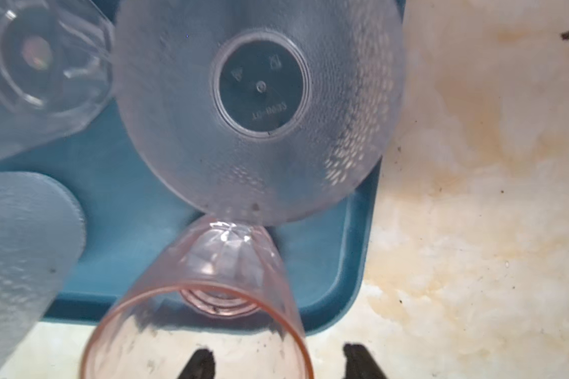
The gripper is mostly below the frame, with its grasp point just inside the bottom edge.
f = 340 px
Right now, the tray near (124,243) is 12 centimeters from the gripper tips.
